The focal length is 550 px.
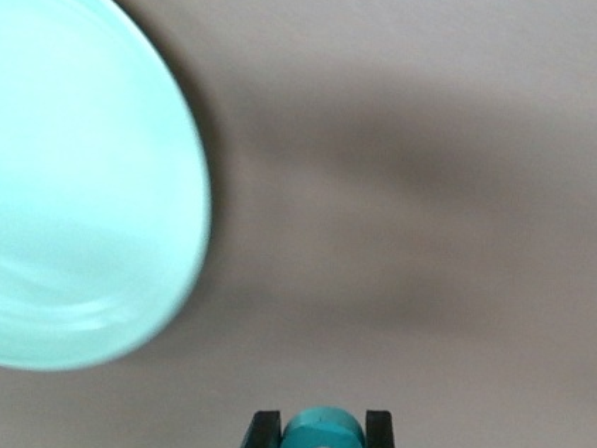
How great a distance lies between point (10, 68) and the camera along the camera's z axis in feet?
0.828

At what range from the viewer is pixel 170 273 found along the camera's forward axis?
256 millimetres

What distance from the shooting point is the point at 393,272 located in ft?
0.847

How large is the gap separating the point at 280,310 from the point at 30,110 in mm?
146

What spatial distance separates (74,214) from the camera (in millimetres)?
272

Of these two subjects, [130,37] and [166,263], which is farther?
[166,263]

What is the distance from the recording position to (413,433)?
289 mm

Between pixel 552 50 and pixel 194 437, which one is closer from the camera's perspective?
pixel 552 50

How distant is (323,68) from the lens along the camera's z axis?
9.11 inches

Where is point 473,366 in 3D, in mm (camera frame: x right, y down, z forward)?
(89, 73, 269)

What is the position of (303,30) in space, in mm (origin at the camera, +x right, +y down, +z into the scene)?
(3, -80, 227)

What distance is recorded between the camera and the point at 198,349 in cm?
29.3

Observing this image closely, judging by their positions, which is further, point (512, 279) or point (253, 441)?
point (512, 279)

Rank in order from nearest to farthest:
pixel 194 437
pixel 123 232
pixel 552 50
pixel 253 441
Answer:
pixel 253 441 < pixel 552 50 < pixel 123 232 < pixel 194 437

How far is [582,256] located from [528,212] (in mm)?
34

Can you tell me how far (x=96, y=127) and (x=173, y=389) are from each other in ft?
0.473

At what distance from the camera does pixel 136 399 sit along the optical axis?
12.30 inches

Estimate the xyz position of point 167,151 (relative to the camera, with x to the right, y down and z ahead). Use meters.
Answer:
(-0.057, -0.031, 0.248)

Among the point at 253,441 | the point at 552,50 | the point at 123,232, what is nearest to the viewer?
the point at 253,441

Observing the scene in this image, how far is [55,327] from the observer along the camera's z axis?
0.939ft

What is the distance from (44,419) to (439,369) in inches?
8.97

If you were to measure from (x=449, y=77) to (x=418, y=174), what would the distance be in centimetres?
4.4
